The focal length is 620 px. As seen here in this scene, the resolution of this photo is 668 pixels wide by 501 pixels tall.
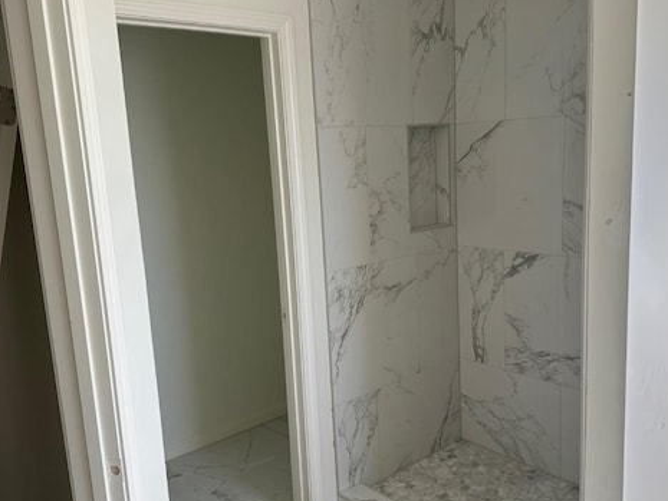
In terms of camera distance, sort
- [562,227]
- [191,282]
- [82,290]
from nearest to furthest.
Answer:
1. [82,290]
2. [562,227]
3. [191,282]

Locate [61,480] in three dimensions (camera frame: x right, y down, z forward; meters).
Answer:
(-0.98, 0.83, 2.26)

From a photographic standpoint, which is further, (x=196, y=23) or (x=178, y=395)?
(x=178, y=395)

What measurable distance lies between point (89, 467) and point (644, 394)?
1529 mm

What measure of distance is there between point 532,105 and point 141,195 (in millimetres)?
1981

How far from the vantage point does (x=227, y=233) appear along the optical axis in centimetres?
358

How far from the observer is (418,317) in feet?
10.2

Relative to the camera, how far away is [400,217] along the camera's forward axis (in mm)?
2972

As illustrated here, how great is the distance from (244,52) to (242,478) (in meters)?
2.32

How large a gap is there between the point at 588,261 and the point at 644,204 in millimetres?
218

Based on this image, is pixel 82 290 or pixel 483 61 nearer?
pixel 82 290

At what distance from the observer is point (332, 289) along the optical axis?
108 inches

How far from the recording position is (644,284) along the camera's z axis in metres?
1.71

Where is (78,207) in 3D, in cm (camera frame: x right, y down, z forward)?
(-55, -9, 138)

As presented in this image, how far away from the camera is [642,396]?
5.78ft

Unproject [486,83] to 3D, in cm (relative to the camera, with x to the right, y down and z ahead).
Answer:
(73, -80, 297)

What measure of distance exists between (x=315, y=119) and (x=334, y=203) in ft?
1.18

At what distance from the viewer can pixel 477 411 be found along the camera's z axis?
329cm

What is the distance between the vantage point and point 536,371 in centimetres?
297

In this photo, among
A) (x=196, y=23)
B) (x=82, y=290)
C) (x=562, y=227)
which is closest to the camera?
(x=82, y=290)

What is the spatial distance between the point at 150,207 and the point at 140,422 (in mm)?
1969

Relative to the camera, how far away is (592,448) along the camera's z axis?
1.81 meters

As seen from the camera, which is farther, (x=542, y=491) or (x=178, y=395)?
(x=178, y=395)
